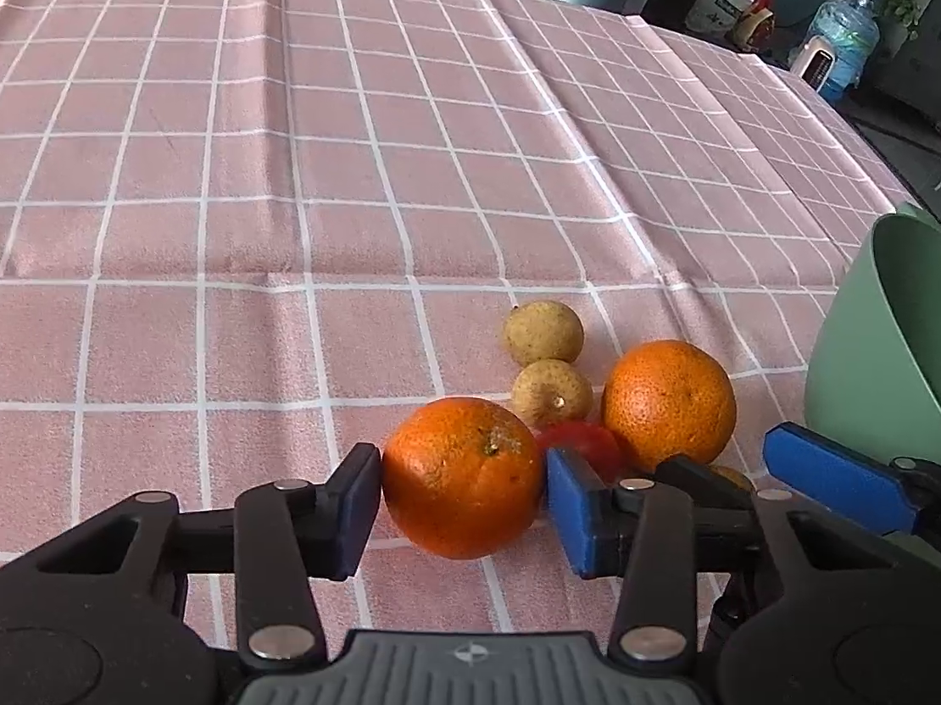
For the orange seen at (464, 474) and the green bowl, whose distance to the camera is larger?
Of the two, the orange seen at (464, 474) and the green bowl, the farther is the green bowl.
